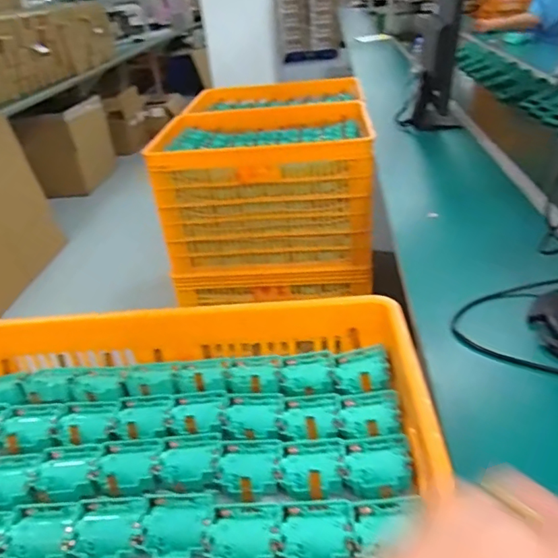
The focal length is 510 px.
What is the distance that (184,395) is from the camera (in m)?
0.706

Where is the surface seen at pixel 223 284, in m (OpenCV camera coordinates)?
(-0.184, 0.019, 1.700)

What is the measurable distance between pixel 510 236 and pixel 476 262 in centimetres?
10.8

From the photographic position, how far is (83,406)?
70.7 centimetres

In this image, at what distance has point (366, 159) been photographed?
1.434 metres

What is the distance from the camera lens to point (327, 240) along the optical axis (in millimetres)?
1576

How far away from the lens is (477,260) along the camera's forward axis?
132.4cm

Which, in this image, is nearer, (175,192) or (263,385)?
(263,385)

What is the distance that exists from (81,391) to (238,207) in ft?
2.986

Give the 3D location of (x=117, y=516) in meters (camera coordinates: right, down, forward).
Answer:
(-0.176, 0.260, 0.561)

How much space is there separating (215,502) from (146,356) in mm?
283

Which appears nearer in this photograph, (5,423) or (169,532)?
(169,532)

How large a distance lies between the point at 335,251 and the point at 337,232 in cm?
6.0

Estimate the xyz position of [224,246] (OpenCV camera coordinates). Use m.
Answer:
(-0.172, -0.104, 1.629)

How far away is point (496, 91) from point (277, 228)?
107.1 cm

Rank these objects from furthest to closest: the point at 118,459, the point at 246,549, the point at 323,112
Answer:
the point at 323,112, the point at 118,459, the point at 246,549

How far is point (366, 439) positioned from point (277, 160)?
100.7 centimetres

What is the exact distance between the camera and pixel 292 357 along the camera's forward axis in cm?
74.8

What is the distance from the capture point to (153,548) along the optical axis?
0.530 meters

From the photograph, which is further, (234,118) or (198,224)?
(234,118)

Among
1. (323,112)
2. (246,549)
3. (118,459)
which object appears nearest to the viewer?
(246,549)

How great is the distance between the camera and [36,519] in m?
0.569

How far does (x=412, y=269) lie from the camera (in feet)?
4.925
